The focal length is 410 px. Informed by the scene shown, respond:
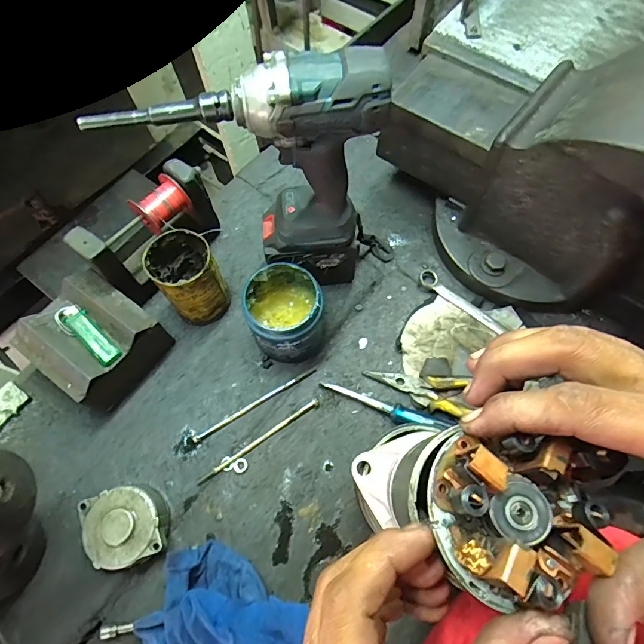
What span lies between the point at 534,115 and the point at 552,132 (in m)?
0.052

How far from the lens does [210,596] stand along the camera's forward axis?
39.8 cm

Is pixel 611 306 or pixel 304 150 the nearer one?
pixel 304 150

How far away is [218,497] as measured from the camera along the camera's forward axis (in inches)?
18.82

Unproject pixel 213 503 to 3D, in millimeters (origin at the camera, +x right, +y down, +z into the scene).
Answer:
(-125, 210, 476)

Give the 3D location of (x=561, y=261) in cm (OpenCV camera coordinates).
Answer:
(28.7, -7.3, 49.3)

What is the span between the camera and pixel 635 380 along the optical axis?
169 mm

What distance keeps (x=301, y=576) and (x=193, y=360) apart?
28.6cm

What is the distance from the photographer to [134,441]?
498 millimetres

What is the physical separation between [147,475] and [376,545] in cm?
40.1

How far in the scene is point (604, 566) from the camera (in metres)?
0.161

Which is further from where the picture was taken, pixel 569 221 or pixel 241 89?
pixel 569 221

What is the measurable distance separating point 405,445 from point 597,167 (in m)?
0.295

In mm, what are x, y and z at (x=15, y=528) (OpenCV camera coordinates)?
(-238, 160, 319)

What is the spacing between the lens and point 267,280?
1.631ft

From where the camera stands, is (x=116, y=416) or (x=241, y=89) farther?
(x=116, y=416)

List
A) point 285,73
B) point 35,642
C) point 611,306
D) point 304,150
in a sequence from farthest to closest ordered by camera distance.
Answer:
point 611,306 → point 35,642 → point 304,150 → point 285,73

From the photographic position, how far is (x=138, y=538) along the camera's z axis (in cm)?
42.7

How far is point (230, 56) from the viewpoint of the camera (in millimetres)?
668

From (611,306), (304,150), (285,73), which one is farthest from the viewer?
(611,306)

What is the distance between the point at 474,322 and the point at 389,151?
265 millimetres

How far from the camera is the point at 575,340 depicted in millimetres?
175

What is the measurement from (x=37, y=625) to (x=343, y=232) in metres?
0.541
